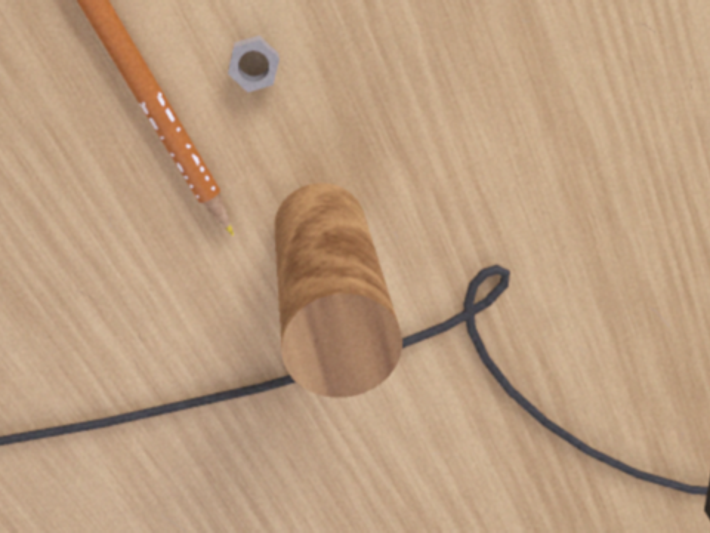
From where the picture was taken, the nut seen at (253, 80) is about 237 mm away.
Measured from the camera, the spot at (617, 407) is 308 mm away.
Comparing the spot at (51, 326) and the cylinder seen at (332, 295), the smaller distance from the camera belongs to the cylinder seen at (332, 295).
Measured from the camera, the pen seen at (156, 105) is 235 mm away.
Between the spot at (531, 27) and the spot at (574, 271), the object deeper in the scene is the spot at (574, 271).
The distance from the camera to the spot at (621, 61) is 252 mm.
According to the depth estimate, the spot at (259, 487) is 307 mm from the camera.
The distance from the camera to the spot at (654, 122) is 262 mm.
